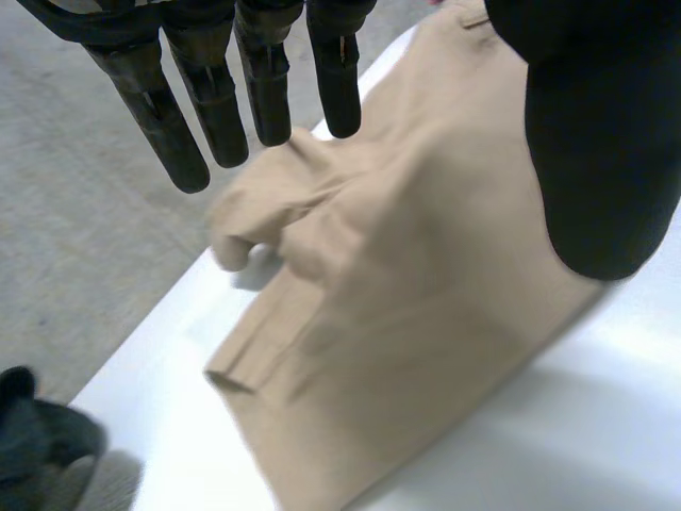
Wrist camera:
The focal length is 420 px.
> I'd like to know the distance between pixel (21, 313) and pixel (179, 216). Report lengths in centimeters.
Around 24.7 centimeters.
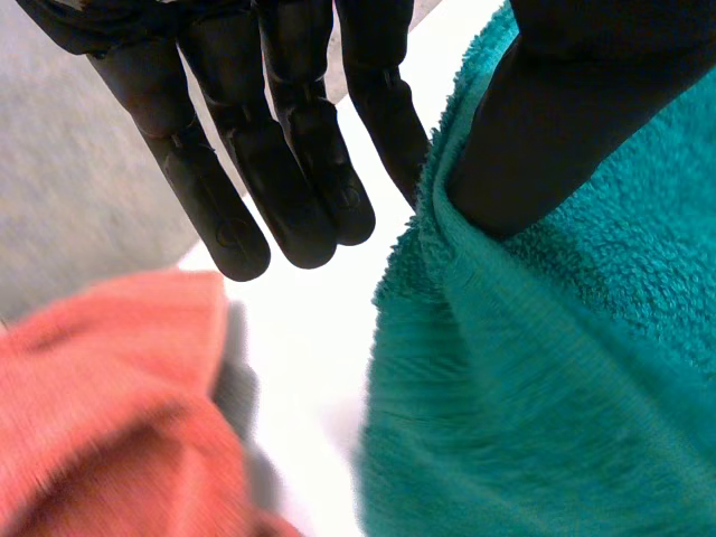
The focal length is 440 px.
> I'd like to know the distance between pixel (11, 153) and pixel (205, 376). Report lengths in centimeters.
Around 42.9 centimeters.
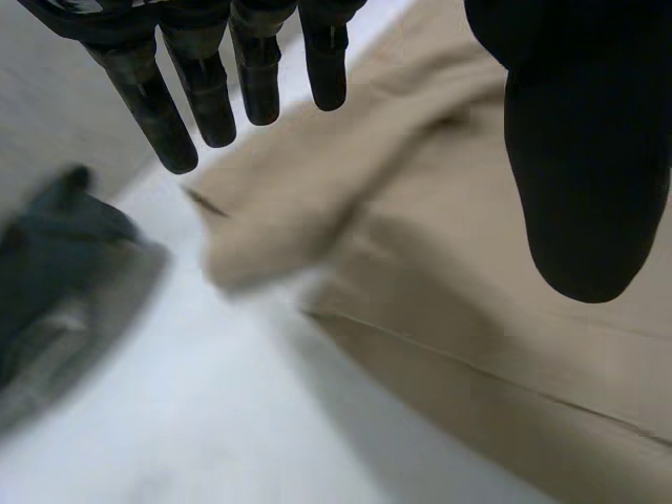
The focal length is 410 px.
> I'd like to know the distance between pixel (48, 276) and pixel (103, 275). Report lengths in centimeters.
Around 5.2 centimeters.
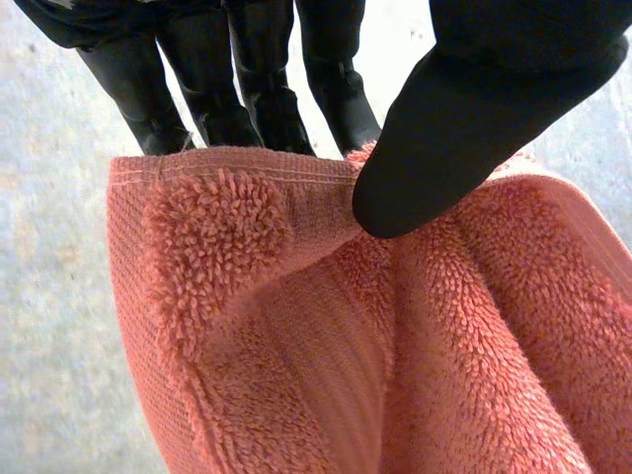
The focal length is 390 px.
> I'd like to know the distance between pixel (105, 439) and pixel (112, 416). Report lengths in centimeters.
Around 3.4 centimeters.
